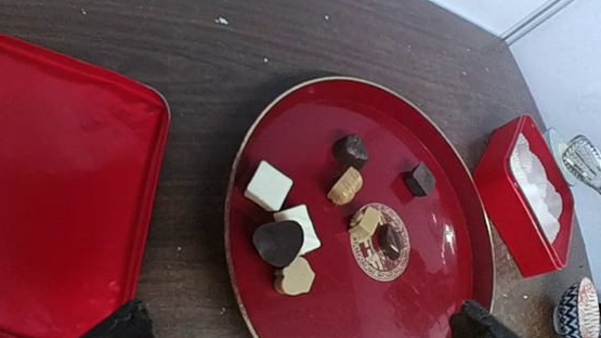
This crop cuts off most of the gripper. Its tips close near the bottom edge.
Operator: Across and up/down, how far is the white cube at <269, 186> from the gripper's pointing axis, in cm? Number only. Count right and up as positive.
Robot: [-2.3, -4.8]
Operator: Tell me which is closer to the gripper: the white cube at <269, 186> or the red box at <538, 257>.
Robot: white cube
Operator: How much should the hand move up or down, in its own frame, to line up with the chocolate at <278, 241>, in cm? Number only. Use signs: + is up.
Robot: -7.2
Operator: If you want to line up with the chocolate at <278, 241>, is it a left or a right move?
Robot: left
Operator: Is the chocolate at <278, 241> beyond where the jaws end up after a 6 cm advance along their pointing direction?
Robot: Yep.
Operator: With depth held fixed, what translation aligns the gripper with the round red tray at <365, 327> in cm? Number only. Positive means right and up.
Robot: [5.1, -15.7]
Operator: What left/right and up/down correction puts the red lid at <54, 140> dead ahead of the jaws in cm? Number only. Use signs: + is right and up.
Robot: [-16.0, 0.3]
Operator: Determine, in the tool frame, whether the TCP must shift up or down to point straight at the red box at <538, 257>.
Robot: down
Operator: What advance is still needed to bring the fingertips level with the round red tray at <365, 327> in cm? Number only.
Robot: 11.2
